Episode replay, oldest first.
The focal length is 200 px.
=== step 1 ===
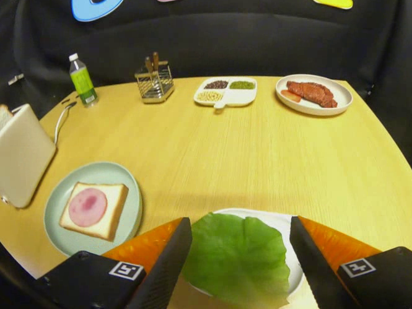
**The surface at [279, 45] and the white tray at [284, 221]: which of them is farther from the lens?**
the surface at [279, 45]

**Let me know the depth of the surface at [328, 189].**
10.1 in

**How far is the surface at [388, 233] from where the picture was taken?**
6.6 in

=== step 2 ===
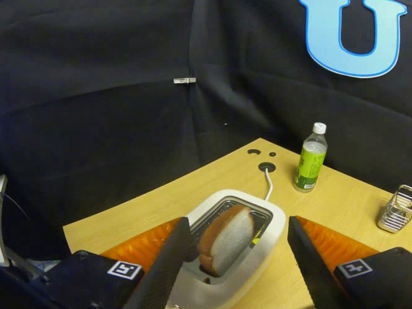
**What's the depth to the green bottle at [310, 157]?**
17.5 in

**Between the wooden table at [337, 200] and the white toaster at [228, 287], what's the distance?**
16.9 in

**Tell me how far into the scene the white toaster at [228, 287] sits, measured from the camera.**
6.6 in

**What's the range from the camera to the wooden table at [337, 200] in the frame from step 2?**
17.6 in

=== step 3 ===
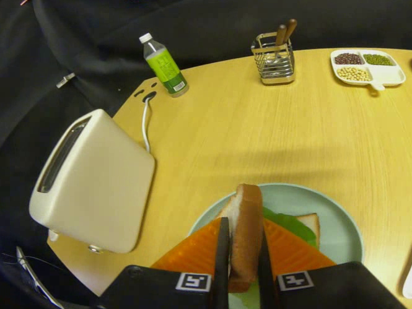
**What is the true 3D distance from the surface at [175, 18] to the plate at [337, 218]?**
28.3 in

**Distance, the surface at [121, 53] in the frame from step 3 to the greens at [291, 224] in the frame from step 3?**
34.7 in

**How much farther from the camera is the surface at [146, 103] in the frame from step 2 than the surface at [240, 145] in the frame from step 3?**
17.2 in

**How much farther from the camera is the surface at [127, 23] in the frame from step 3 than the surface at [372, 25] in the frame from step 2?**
10.2 in

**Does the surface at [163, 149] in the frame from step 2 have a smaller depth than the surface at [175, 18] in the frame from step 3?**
no

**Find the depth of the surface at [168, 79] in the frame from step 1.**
22.2 in

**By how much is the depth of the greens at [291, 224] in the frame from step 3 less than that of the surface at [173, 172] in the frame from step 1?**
6.4 in

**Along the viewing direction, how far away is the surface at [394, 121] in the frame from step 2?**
15.2 in

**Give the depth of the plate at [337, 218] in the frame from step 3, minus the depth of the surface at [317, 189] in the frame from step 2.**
-12.5 in

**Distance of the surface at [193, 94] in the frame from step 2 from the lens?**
34.7 in

